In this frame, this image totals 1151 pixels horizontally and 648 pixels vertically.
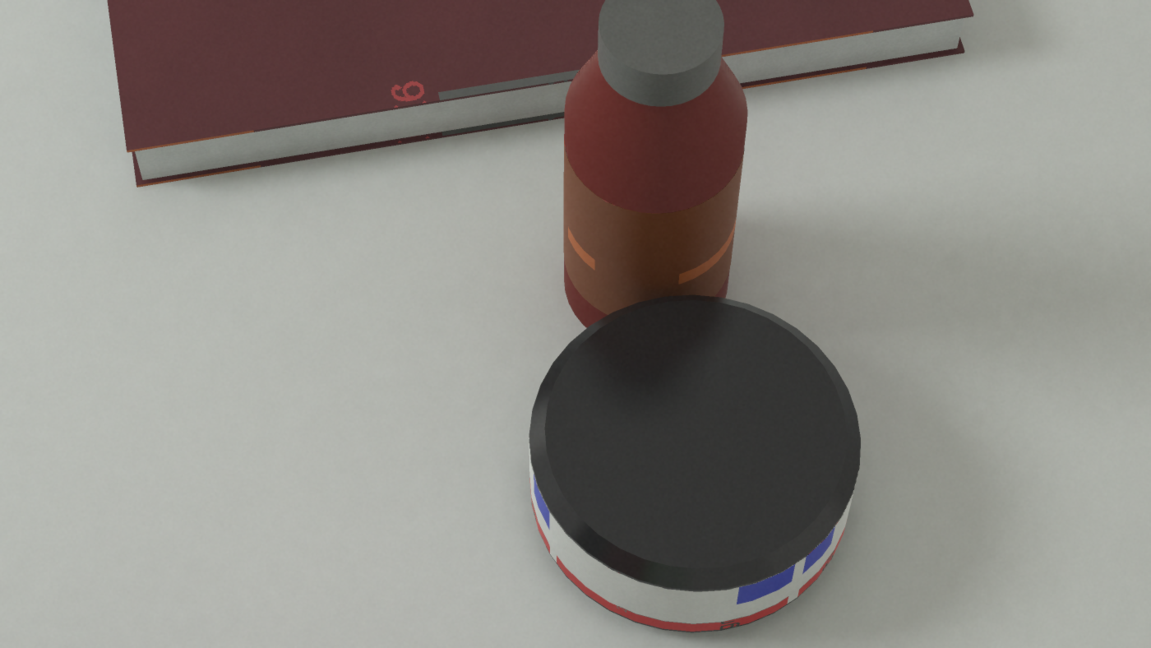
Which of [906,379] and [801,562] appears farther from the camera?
[906,379]

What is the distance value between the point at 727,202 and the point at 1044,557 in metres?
0.127

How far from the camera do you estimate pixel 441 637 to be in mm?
613

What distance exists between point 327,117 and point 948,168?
0.588ft

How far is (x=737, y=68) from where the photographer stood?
69.4 centimetres

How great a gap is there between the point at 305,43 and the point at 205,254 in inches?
2.69

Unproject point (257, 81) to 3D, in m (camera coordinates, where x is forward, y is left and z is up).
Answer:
(0.678, 0.091, 0.069)

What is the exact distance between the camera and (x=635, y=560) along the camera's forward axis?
0.587 meters

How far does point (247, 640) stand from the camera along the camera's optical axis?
61.2 centimetres

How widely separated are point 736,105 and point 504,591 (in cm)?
14.1

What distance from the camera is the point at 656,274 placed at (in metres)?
0.621

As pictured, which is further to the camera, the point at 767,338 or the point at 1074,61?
the point at 1074,61

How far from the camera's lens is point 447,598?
61.9cm

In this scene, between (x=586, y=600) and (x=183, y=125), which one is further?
(x=183, y=125)

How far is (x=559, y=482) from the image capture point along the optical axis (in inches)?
23.49

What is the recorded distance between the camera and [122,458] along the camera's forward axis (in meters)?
0.638

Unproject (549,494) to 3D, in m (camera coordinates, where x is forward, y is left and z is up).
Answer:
(0.598, 0.007, -0.043)
